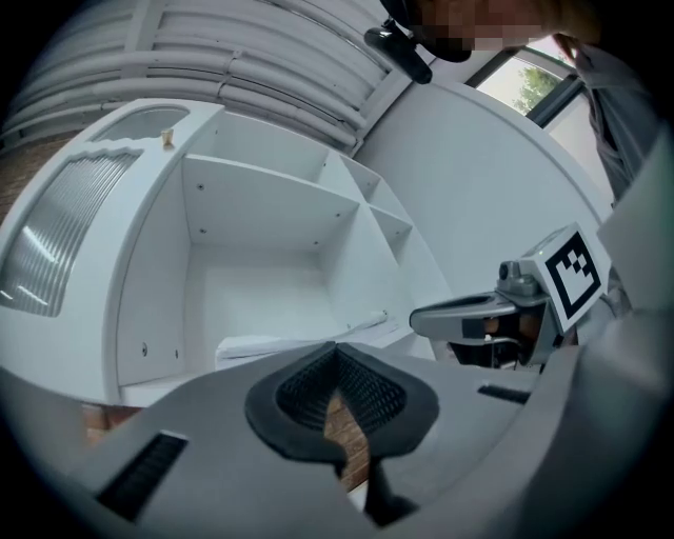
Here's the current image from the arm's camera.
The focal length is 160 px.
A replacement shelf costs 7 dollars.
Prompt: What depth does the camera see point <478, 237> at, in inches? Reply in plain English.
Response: That's 24.5 inches.

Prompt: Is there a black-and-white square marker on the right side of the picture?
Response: Yes, a black-and-white square marker is on the right side.

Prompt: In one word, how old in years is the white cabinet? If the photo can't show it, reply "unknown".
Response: Unknown

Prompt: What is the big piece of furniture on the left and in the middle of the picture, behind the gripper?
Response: It is a white cabinet with an open door.

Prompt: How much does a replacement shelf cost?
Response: 7 dollars

